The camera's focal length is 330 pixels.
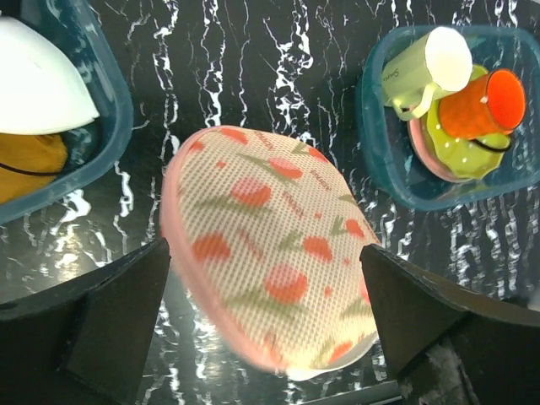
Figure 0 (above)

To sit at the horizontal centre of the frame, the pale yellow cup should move left.
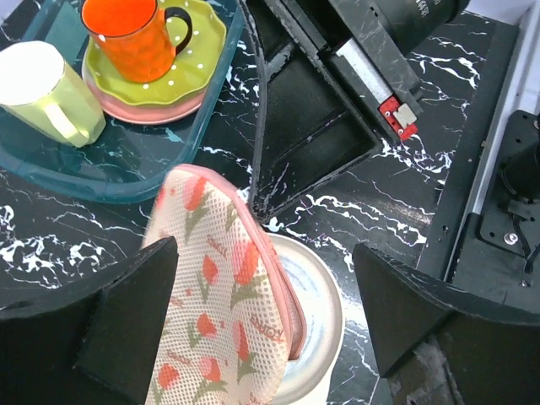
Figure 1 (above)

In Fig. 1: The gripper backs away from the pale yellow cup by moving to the right.
